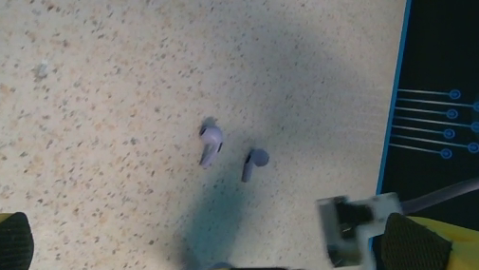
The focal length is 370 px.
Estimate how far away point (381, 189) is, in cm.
71.5
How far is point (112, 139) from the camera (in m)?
0.218
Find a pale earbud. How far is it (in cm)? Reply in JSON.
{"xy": [211, 134], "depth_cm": 27.4}
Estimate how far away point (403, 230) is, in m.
0.089
